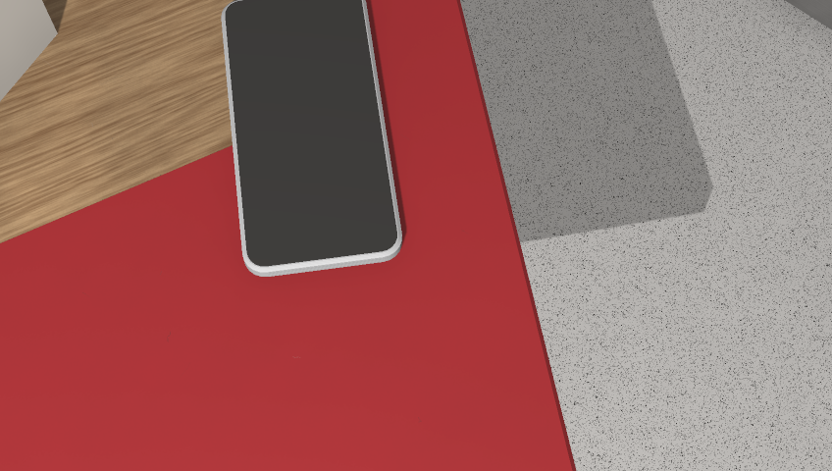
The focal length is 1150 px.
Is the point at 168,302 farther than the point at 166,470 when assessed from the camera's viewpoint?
Yes

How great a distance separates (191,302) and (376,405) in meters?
0.090

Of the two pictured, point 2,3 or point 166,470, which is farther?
point 2,3

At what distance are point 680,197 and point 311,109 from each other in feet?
3.344

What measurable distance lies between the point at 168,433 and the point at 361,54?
0.191m

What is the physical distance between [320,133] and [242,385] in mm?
117

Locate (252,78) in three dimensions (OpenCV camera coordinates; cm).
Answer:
(-7.4, -7.2, 52.5)

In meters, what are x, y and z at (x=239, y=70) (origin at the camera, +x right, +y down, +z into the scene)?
(-0.080, -0.075, 0.527)

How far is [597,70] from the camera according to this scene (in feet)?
5.063

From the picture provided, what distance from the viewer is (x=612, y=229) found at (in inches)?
56.85

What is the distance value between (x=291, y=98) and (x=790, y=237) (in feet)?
3.479

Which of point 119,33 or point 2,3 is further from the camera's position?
point 119,33

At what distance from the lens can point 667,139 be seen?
1499 millimetres

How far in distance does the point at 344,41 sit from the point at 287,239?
0.103 meters

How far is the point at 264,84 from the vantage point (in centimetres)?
52.4

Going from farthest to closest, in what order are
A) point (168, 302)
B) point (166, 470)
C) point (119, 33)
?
point (119, 33), point (168, 302), point (166, 470)

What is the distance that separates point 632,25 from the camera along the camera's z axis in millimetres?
1574

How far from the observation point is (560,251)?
4.692 feet

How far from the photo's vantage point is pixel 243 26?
0.537m

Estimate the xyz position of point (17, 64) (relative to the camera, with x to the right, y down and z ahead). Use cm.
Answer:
(-18.2, -7.8, 52.7)

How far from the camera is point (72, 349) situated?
479 mm

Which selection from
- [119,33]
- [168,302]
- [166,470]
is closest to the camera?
[166,470]

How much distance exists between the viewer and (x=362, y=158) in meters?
0.508
